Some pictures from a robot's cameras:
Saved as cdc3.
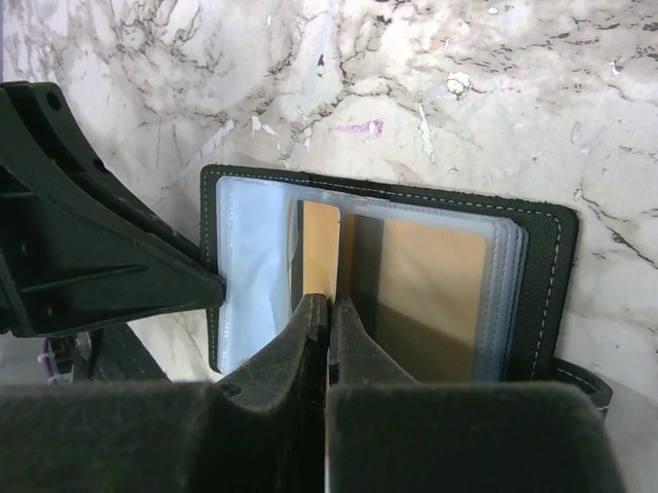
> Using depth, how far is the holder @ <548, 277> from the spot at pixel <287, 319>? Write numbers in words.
Eleven centimetres
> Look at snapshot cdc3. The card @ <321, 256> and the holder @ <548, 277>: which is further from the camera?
The card
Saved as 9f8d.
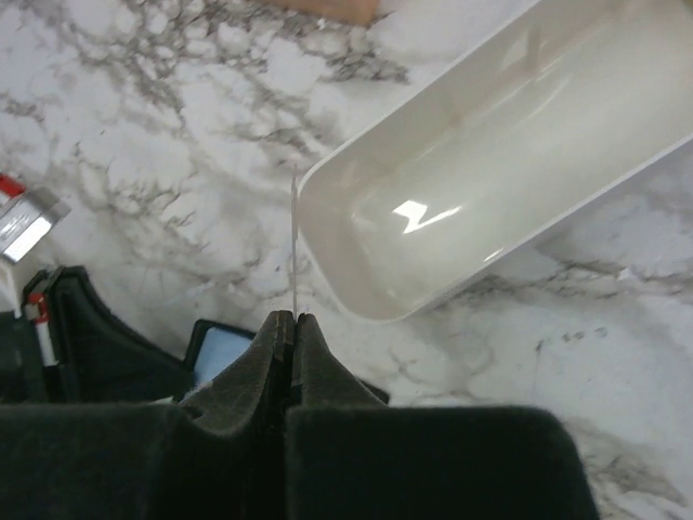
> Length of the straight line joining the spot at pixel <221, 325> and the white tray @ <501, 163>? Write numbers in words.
Twenty-three centimetres
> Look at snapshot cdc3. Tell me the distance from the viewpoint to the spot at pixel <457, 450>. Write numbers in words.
Three centimetres
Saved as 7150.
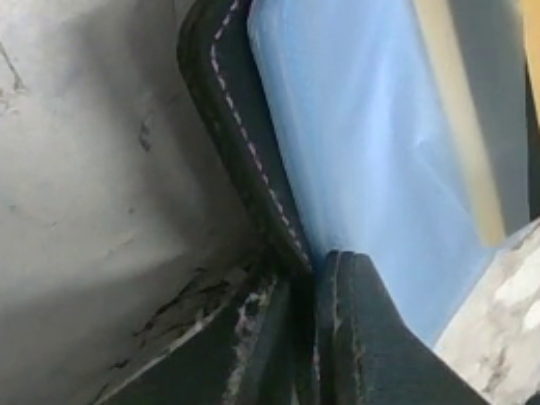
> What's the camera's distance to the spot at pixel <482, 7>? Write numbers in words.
Fifteen centimetres
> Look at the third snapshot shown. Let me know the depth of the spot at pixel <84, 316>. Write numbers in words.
Thirteen centimetres
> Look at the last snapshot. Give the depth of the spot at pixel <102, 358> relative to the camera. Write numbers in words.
Fourteen centimetres
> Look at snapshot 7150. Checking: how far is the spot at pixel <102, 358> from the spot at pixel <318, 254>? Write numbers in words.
Four centimetres
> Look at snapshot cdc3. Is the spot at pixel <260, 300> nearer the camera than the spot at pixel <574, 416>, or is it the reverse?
The spot at pixel <574, 416>
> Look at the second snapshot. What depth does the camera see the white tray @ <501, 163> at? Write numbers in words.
Thirty-one centimetres
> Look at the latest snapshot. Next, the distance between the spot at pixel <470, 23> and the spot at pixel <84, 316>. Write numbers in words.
Eight centimetres
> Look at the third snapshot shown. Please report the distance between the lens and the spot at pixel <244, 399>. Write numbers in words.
Nine centimetres
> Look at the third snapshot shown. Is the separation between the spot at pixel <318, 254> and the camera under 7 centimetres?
No
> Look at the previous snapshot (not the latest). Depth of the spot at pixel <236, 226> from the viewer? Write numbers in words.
Thirty-nine centimetres
